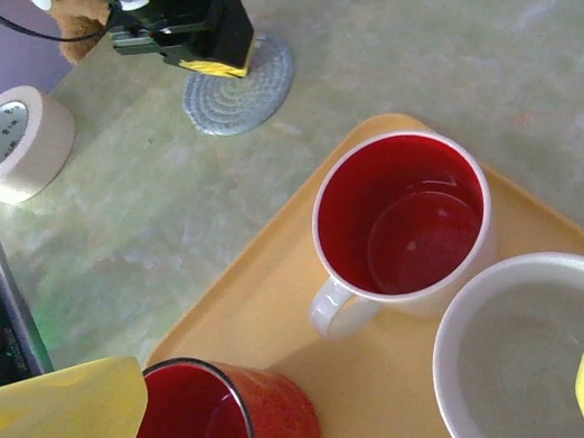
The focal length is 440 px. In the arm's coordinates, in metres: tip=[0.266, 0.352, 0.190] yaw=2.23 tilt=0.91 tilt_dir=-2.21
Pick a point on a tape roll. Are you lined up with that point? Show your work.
Tape roll: at (31, 159)
Where the gripper would land if it went straight down: (427, 384)
Offset right in the image ~ -0.372 m
Offset up in the image ~ 0.211 m
Image right, in the arm's axes = (cos(yaw), sin(yaw)) = (cos(2.23), sin(2.23)) = (-0.612, 0.790)
Image up, in the arm's axes = (-sin(yaw), cos(yaw)) = (-0.790, -0.612)
Move = offset right * image right + offset up * image up = -0.372 * (-0.612, 0.790) + 0.211 * (-0.790, -0.612) = (0.061, -0.423) m
Target = tip + move = (0.266, 0.352) + (0.061, -0.423) = (0.327, -0.071) m
Distance to move = sqrt(0.061**2 + (-0.423)**2) = 0.427 m
Lined up (within 0.02 m)? 0.427 >= 0.02, so no
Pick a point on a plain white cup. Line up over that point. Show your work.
Plain white cup: at (517, 331)
Where the gripper would land if it went straight down: (427, 384)
Offset right in the image ~ 0.032 m
Offset up in the image ~ 0.028 m
Image right, in the arm's axes = (cos(yaw), sin(yaw)) = (cos(2.23), sin(2.23)) = (-0.612, 0.790)
Image up, in the arm's axes = (-sin(yaw), cos(yaw)) = (-0.790, -0.612)
Move = offset right * image right + offset up * image up = 0.032 * (-0.612, 0.790) + 0.028 * (-0.790, -0.612) = (-0.042, 0.008) m
Target = tip + move = (0.266, 0.352) + (-0.042, 0.008) = (0.224, 0.360) m
Distance to move = sqrt((-0.042)**2 + 0.008**2) = 0.043 m
Lined up already (within 0.02 m)? 0.043 >= 0.02, so no
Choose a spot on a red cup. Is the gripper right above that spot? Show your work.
Red cup: at (216, 417)
Where the gripper would land if it went straight down: (427, 384)
Offset right in the image ~ -0.154 m
Offset up in the image ~ -0.011 m
Image right, in the arm's axes = (cos(yaw), sin(yaw)) = (cos(2.23), sin(2.23)) = (-0.612, 0.790)
Image up, in the arm's axes = (-sin(yaw), cos(yaw)) = (-0.790, -0.612)
Move = offset right * image right + offset up * image up = -0.154 * (-0.612, 0.790) + (-0.011) * (-0.790, -0.612) = (0.103, -0.115) m
Target = tip + move = (0.266, 0.352) + (0.103, -0.115) = (0.369, 0.237) m
Distance to move = sqrt(0.103**2 + (-0.115)**2) = 0.154 m
Lined up (within 0.02 m)? 0.154 >= 0.02, so no
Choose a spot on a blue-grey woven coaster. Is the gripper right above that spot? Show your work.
Blue-grey woven coaster: at (223, 105)
Where the gripper would land if it went straight down: (427, 384)
Offset right in the image ~ -0.179 m
Offset up in the image ~ 0.236 m
Image right, in the arm's axes = (cos(yaw), sin(yaw)) = (cos(2.23), sin(2.23)) = (-0.612, 0.790)
Image up, in the arm's axes = (-sin(yaw), cos(yaw)) = (-0.790, -0.612)
Move = offset right * image right + offset up * image up = -0.179 * (-0.612, 0.790) + 0.236 * (-0.790, -0.612) = (-0.077, -0.286) m
Target = tip + move = (0.266, 0.352) + (-0.077, -0.286) = (0.189, 0.066) m
Distance to move = sqrt((-0.077)**2 + (-0.286)**2) = 0.296 m
Lined up (within 0.02 m)? 0.296 >= 0.02, so no
